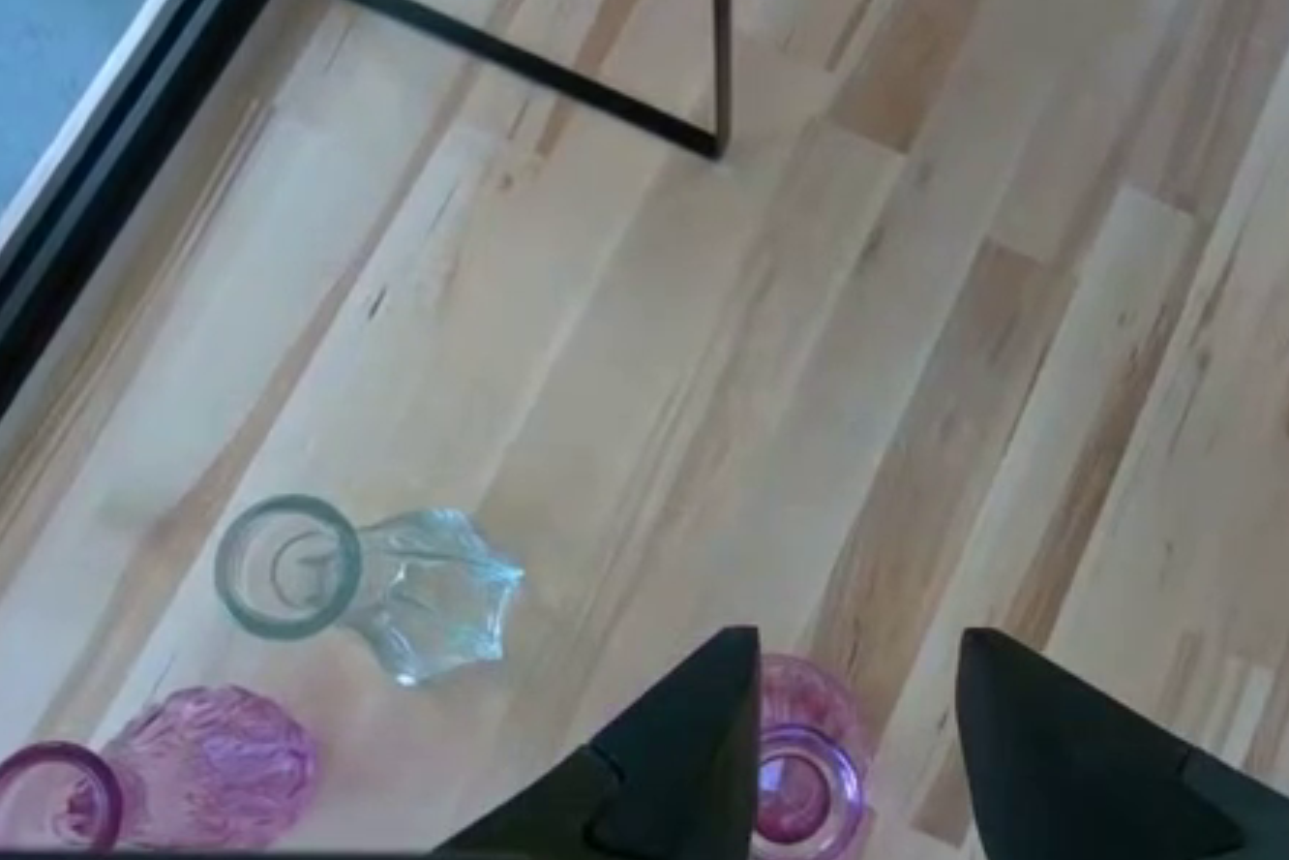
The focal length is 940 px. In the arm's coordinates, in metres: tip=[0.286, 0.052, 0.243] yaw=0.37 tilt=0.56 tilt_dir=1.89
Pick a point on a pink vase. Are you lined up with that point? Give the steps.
Pink vase: at (802, 797)
Where the gripper would land: (798, 700)
Error right in the image ≈ -0.004 m
Error up in the image ≈ -0.024 m
Image right, in the arm's axes = (cos(yaw), sin(yaw)) = (cos(0.37), sin(0.37)) = (0.932, 0.362)
Image up, in the arm's axes = (-sin(yaw), cos(yaw)) = (-0.362, 0.932)
Move = error right · image right + error up · image up = -0.004 · (0.932, 0.362) + (-0.024) · (-0.362, 0.932) = (0.005, -0.024) m
New position = tip + move = (0.286, 0.052) + (0.005, -0.024) = (0.291, 0.028) m
Distance to move = √(0.005² + (-0.024)²) = 0.025 m
Lined up (within 0.02 m)? 0.025 ≥ 0.02, so no
